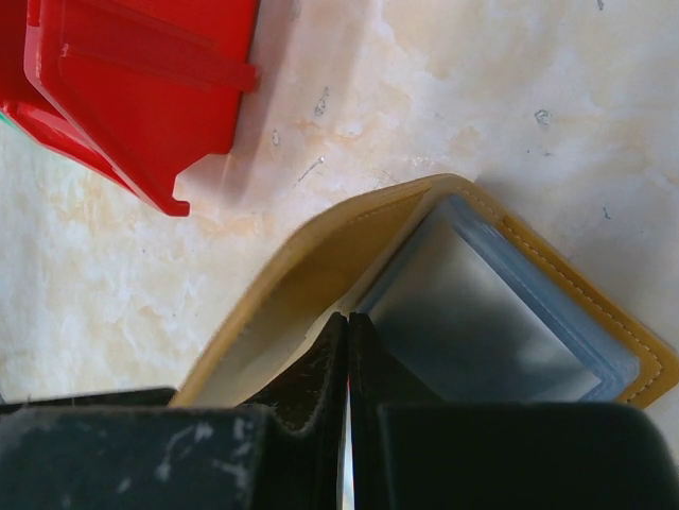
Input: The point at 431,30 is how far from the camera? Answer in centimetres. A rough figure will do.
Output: 14 centimetres
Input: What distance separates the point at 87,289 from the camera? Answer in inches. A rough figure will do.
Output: 11 inches
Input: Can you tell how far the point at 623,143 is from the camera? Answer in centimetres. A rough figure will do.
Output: 11 centimetres
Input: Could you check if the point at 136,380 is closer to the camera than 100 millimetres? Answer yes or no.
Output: no
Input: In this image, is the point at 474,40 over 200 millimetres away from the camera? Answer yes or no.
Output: no
